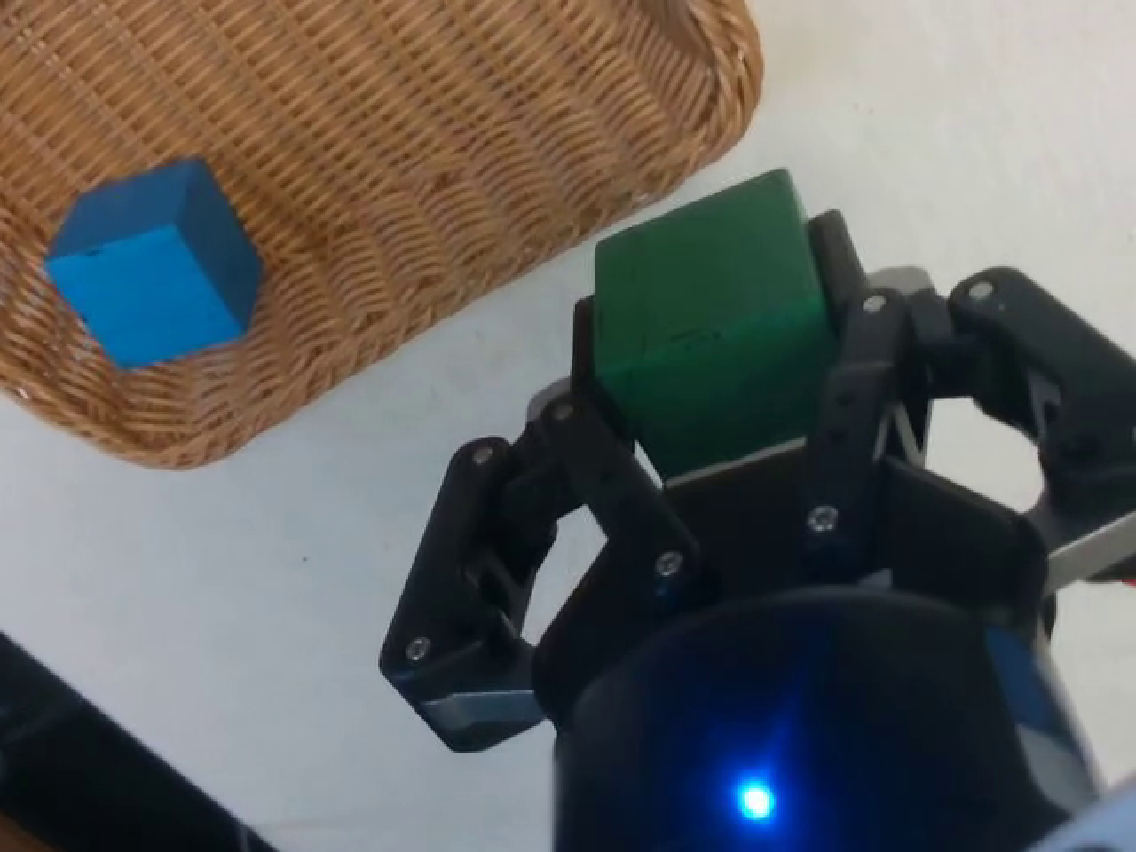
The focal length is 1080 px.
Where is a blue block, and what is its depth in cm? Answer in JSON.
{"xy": [151, 256], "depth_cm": 36.4}
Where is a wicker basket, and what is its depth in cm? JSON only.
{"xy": [409, 151], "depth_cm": 40.4}
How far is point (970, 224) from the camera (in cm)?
44.3
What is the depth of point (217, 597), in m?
0.57
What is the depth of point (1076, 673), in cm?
63.6
